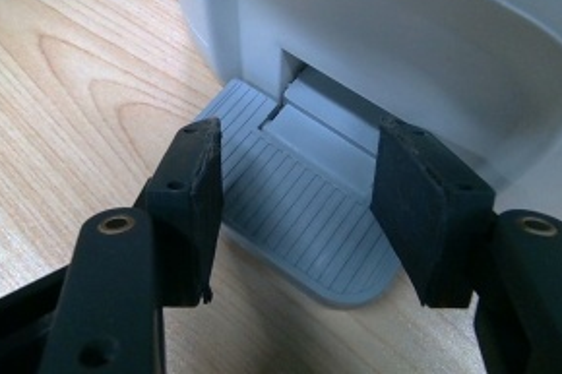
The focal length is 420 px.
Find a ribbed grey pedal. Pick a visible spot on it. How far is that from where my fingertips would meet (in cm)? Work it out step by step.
Where the fingertips would meet: pixel (297, 173), depth ≈ 11.2 cm
Ribbed grey pedal: pixel (297, 218), depth ≈ 9.9 cm
Forward = object depth - fingertip depth = 9.9 - 11.2 = -1.3 cm
Right of the fingertips ≈ -0.1 cm
Down from the fingertips ≈ 0.9 cm
Total distance = √(forward² + right² + down²) = √((-1.3)² + (-0.1)² + 0.9²) = 1.6 cm
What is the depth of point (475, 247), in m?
0.07
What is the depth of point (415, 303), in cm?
10.7
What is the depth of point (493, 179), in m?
0.08
